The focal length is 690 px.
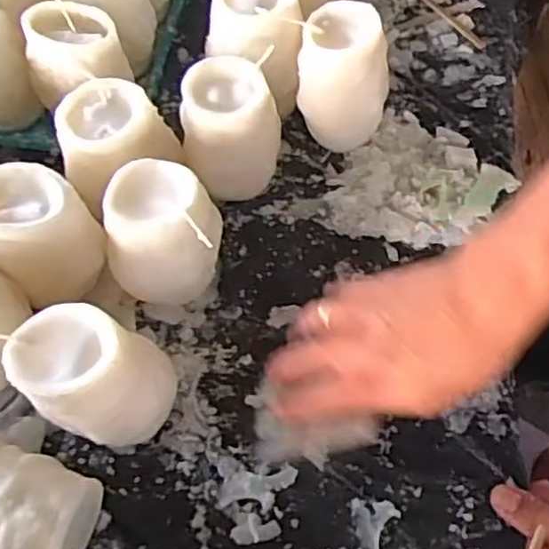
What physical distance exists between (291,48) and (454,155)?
0.162m

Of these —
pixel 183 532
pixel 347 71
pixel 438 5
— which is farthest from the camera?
pixel 438 5

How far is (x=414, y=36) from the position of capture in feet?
2.135

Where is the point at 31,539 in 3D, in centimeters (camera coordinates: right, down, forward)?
(-14.1, 15.4, 40.8)

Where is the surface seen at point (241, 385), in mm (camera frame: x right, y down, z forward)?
(-24, 80, 502)

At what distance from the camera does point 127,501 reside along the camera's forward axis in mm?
466

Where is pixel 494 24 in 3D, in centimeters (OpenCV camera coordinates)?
(21.4, -24.3, 65.8)

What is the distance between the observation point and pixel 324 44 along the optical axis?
512mm

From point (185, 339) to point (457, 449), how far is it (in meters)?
0.213

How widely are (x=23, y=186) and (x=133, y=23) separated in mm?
205

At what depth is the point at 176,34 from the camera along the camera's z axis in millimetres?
642

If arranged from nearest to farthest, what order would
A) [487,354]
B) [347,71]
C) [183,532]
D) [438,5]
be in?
[487,354] < [183,532] < [347,71] < [438,5]

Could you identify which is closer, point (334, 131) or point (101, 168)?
point (101, 168)

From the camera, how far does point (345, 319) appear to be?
39.9cm

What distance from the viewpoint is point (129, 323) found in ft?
1.736

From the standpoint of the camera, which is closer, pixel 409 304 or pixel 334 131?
pixel 409 304

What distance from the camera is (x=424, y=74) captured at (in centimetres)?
63.2

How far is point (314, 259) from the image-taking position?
1.800 feet

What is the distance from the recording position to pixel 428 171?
56.2 cm

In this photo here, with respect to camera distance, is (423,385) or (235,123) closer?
(423,385)

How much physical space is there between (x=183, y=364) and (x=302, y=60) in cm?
24.8

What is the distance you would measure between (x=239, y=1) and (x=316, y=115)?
10.5 cm

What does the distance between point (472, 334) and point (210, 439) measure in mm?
212
